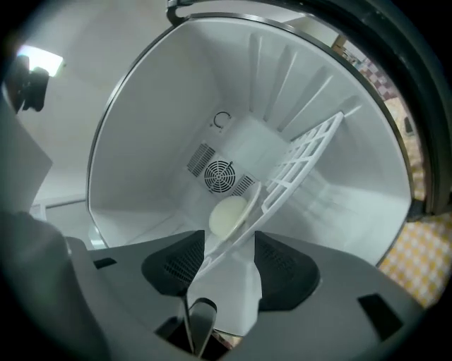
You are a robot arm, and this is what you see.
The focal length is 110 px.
Width-wise, the round fan grille comes in at 83 millimeters.
The distance between the camera and the round fan grille comes out to 274 millimeters.
